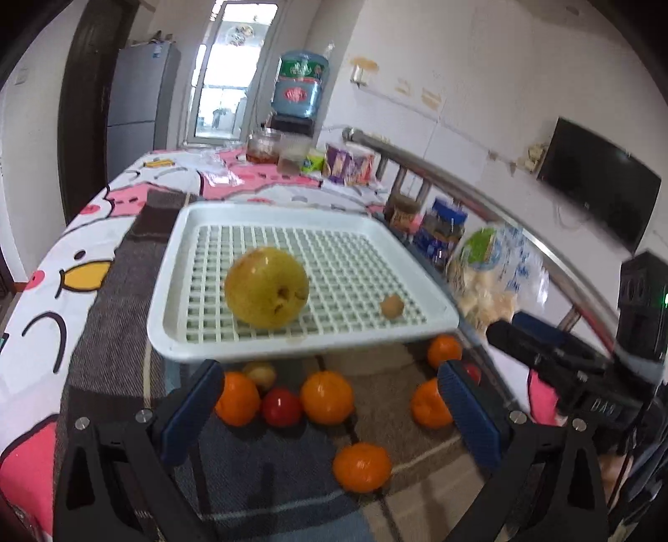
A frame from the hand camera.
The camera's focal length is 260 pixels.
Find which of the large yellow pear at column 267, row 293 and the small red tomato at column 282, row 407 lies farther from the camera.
large yellow pear
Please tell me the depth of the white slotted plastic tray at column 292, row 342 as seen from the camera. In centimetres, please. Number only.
18.9
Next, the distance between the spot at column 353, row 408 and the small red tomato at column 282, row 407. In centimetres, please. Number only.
5.5
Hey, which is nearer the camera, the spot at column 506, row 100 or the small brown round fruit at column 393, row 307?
small brown round fruit at column 393, row 307
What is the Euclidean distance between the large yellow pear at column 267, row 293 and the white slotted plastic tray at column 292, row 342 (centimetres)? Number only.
4.1
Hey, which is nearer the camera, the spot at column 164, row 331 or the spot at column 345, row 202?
spot at column 164, row 331
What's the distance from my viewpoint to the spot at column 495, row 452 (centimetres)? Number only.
5.5
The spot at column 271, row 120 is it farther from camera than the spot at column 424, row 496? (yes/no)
yes
